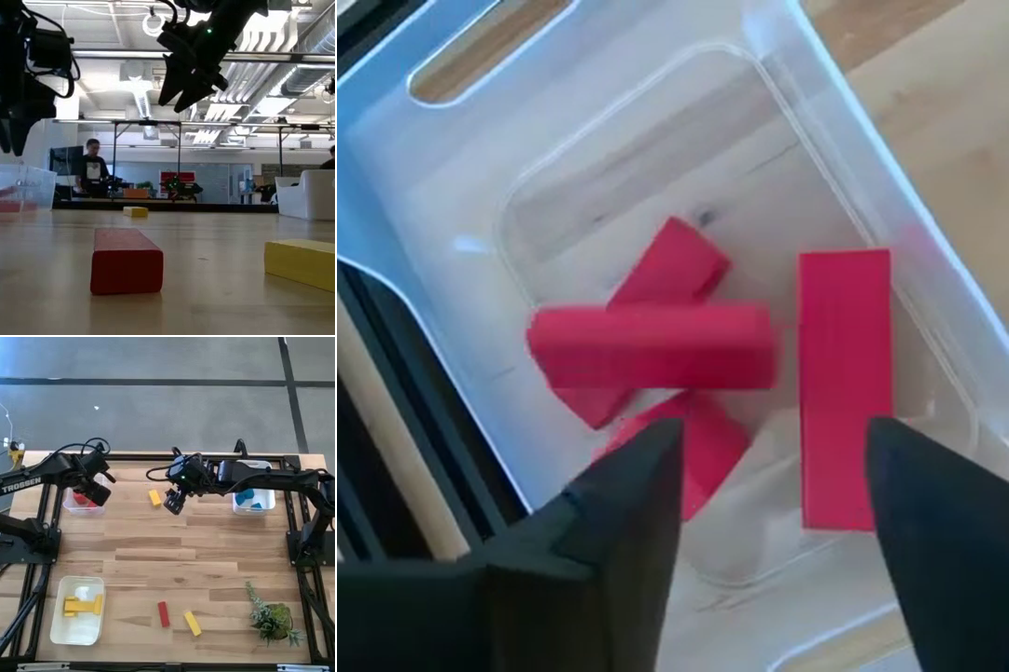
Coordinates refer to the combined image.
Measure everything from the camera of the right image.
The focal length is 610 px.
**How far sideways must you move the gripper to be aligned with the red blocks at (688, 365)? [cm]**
2.2 cm to the left

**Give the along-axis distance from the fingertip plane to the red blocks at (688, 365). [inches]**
2.5 in

